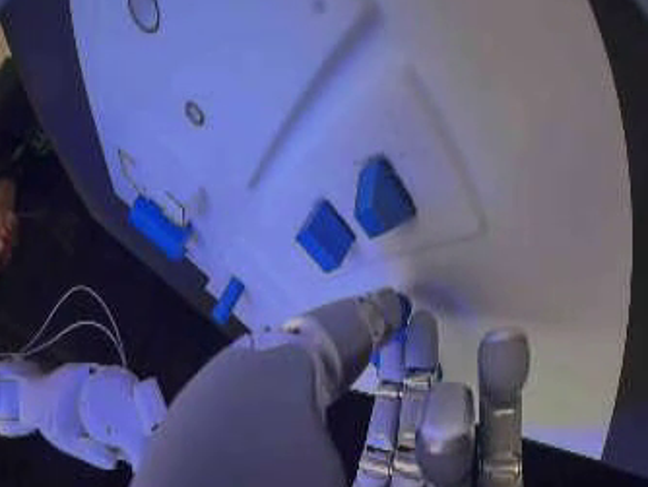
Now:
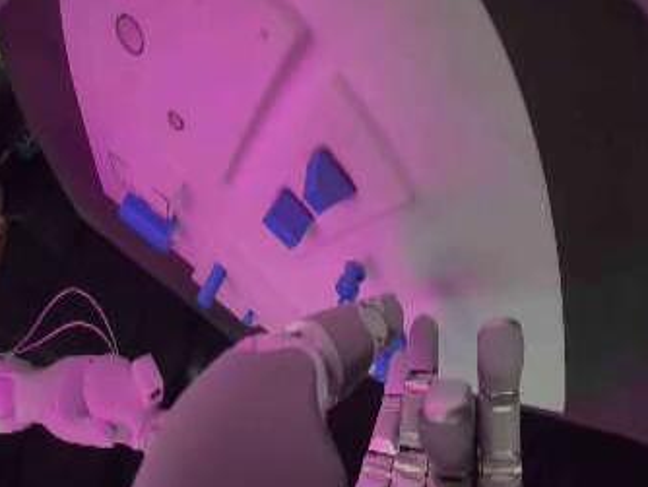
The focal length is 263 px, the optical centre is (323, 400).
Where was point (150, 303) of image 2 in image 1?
[162, 310]
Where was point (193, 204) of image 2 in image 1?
[210, 211]
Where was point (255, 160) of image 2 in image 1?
[289, 165]
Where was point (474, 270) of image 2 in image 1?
[536, 315]
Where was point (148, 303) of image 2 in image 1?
[160, 310]
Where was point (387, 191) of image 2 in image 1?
[454, 218]
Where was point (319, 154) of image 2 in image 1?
[376, 165]
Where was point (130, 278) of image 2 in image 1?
[143, 283]
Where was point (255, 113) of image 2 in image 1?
[295, 107]
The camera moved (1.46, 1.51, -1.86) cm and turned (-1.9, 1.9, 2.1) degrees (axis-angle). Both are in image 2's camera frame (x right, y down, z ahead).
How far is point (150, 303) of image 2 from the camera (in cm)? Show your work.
Same point in image 1: (162, 310)
Lens distortion: too large to triangulate
Depth by eye ≈ 57.7 cm
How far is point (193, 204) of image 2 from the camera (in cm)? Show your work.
Same point in image 1: (210, 211)
Lens distortion: too large to triangulate
Depth by eye ≈ 18.5 cm
